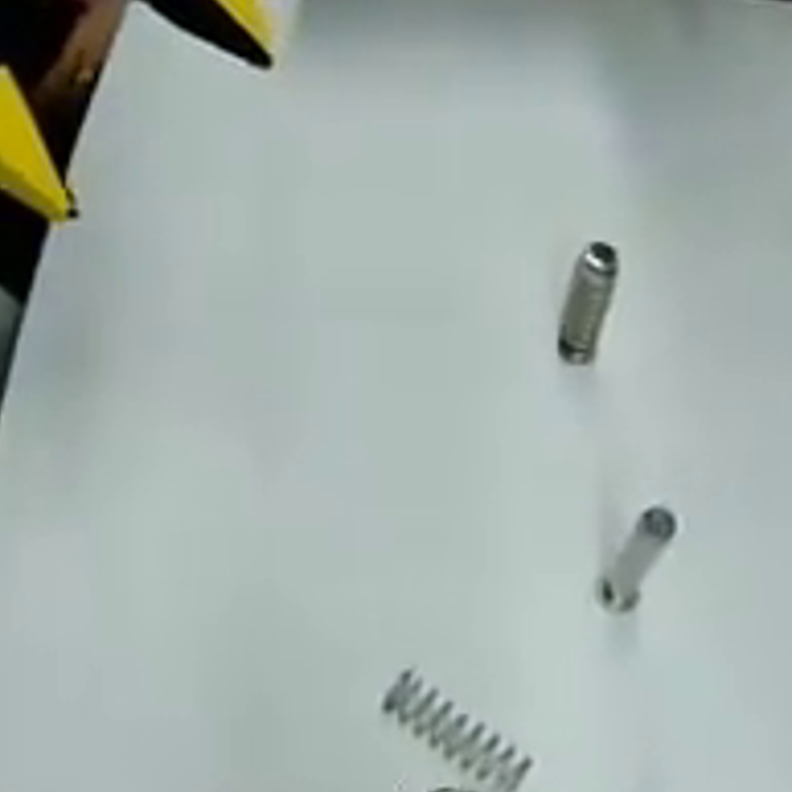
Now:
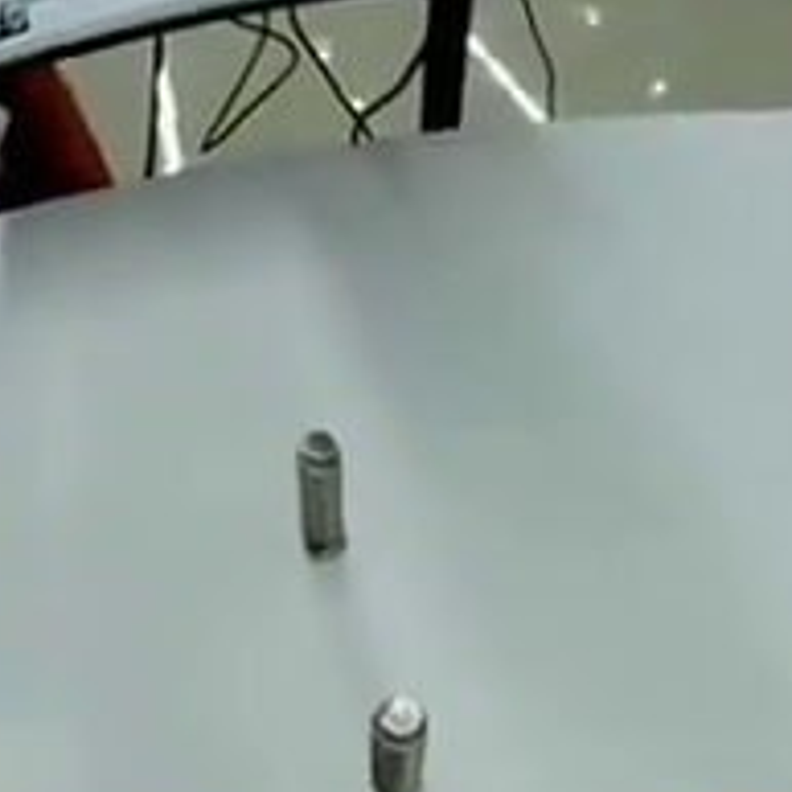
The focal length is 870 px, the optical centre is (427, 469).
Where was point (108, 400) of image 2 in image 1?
[386, 177]
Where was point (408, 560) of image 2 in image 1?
[654, 382]
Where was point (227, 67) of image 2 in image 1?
out of view
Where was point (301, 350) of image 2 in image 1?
[581, 169]
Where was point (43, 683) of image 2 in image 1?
[282, 428]
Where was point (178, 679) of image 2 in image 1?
[416, 448]
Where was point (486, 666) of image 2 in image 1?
[705, 503]
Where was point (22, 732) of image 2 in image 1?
[253, 471]
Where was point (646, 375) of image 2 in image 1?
out of view
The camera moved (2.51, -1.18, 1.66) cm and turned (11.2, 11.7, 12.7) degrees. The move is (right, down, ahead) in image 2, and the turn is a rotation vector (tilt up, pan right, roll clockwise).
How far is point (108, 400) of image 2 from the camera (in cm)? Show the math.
In image 1: (386, 177)
Lens distortion: too large to triangulate
Estimated depth ≈ 37.3 cm
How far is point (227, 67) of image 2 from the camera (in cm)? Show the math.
In image 1: out of view, so can't triangulate
Estimated depth ≈ 227.0 cm
